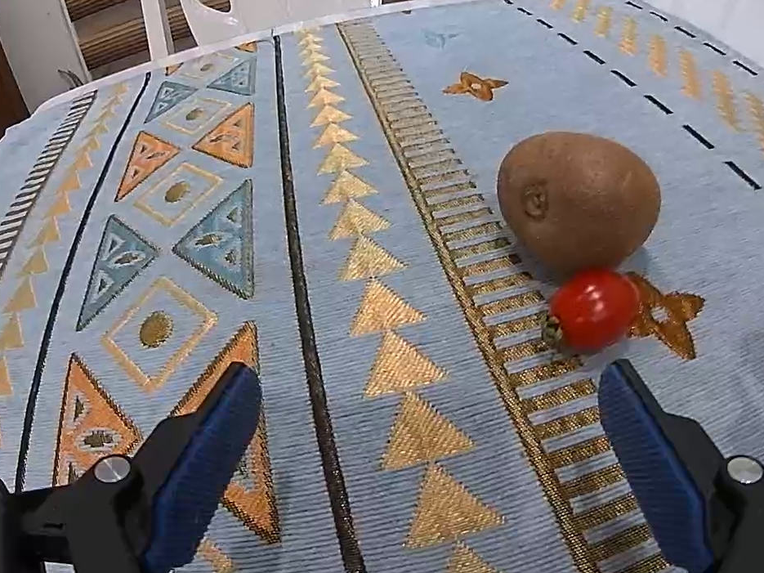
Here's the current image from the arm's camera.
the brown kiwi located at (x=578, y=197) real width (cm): 5.7
